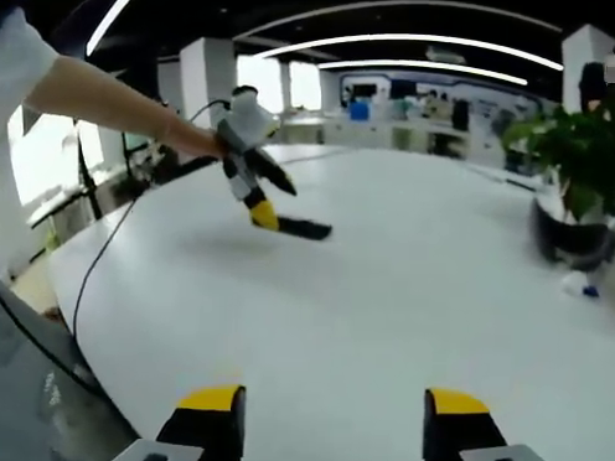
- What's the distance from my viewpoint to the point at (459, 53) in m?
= 3.87
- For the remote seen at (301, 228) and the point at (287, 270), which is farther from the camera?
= remote seen at (301, 228)
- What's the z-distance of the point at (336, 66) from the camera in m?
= 5.17
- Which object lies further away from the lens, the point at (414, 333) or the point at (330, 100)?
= point at (330, 100)
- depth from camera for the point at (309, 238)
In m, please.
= 0.40
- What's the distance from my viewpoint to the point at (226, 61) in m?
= 3.36
